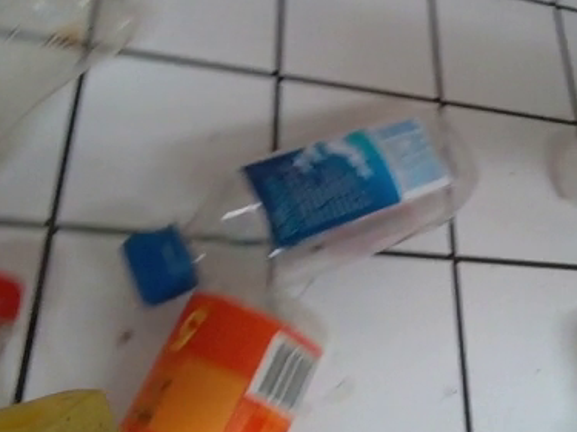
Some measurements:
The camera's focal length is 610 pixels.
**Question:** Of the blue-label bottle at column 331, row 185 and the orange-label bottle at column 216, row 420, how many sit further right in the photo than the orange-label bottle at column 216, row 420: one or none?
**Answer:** one

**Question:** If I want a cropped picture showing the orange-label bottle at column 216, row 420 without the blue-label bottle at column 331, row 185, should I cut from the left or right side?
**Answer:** right

